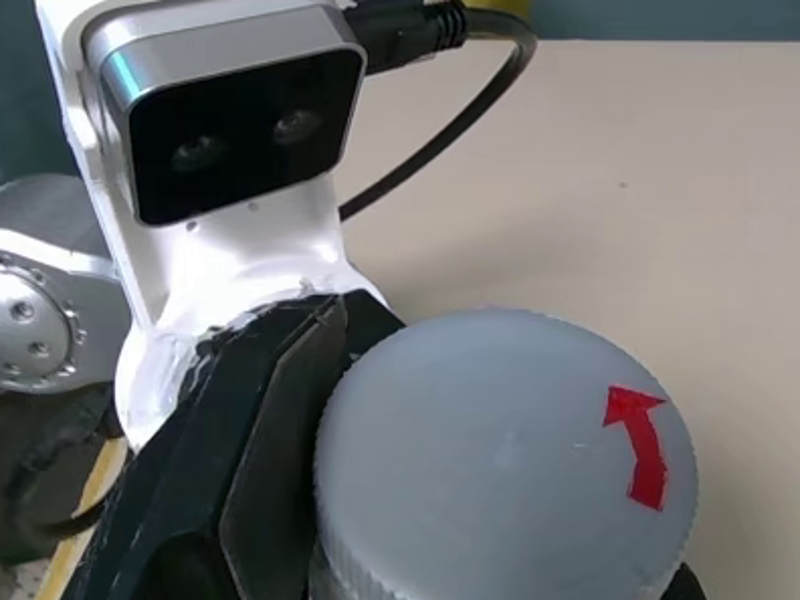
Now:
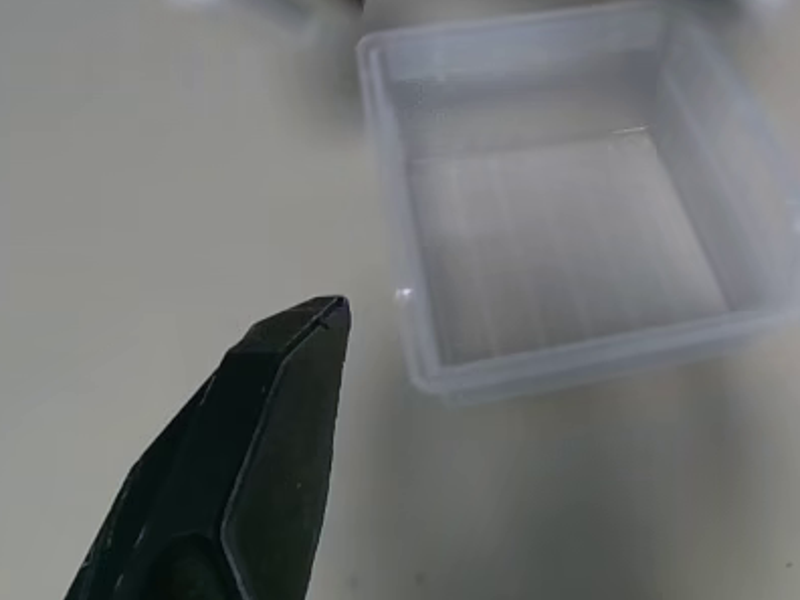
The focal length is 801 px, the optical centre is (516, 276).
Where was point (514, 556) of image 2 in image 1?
out of view
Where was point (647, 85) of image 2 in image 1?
out of view
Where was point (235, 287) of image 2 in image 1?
out of view
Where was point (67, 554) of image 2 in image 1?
out of view
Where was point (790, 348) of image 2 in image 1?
out of view
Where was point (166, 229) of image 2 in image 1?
out of view
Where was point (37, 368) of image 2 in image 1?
out of view
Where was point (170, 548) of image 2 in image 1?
on the gripper
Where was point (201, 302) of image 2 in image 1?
out of view
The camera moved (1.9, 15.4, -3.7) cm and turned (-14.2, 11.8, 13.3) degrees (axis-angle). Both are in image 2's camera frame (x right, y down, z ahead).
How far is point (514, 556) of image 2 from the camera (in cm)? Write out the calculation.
Match in image 1: out of view, so can't triangulate
Depth by eye ≈ 17.3 cm
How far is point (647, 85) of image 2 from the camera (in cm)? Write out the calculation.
Match in image 1: out of view, so can't triangulate
Depth by eye ≈ 26.1 cm
